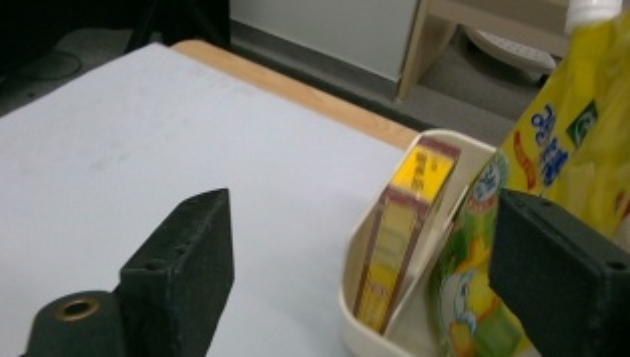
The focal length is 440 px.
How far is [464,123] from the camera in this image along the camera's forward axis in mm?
1506

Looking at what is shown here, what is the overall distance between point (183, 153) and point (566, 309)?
0.363m

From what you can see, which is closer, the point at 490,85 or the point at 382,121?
the point at 382,121

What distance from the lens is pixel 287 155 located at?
0.405 metres

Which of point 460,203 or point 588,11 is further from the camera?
point 460,203

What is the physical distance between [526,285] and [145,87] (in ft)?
1.482

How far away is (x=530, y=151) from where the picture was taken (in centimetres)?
21.4

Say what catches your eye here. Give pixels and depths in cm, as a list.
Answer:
- green-and-yellow pouch [464,301]: 22.8 cm

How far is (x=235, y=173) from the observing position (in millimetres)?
383

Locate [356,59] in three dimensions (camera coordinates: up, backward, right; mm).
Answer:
(426, -1565, 149)

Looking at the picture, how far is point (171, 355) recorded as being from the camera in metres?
0.070

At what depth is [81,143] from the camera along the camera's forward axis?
1.294ft

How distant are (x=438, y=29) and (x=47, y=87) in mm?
1373

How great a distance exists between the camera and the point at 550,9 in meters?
1.183

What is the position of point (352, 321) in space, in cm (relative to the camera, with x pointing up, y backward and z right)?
(-7.9, -23.7, 2.1)

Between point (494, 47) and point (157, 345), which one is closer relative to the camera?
point (157, 345)

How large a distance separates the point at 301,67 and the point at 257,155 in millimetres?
1303

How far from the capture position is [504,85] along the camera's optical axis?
5.582 ft
